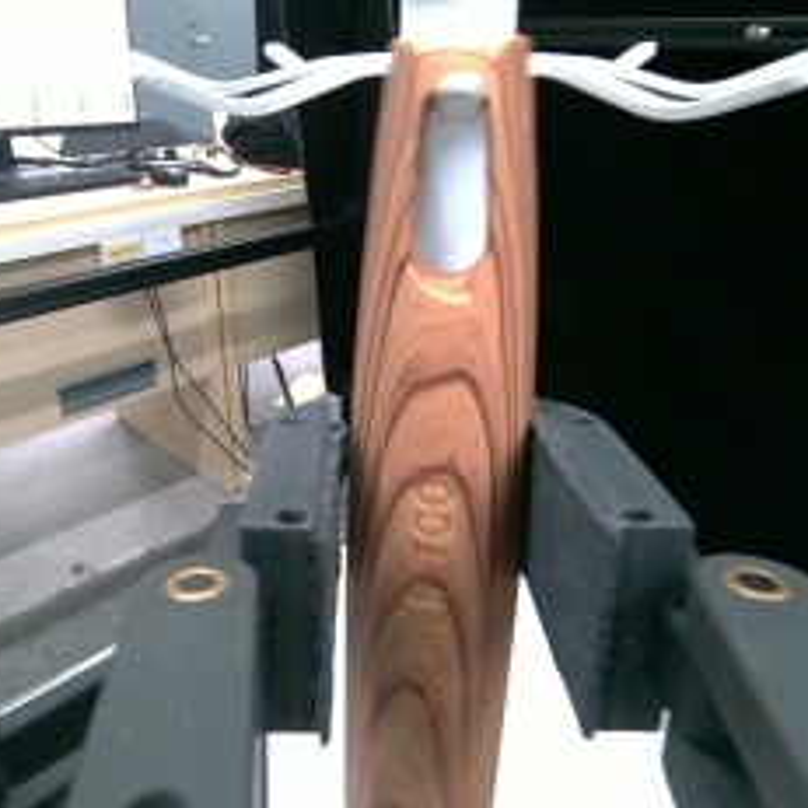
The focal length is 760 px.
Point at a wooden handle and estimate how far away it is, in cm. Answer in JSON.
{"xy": [445, 341], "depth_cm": 9.4}
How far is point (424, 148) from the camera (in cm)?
9.5
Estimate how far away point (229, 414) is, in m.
1.850
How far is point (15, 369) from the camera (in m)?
1.462
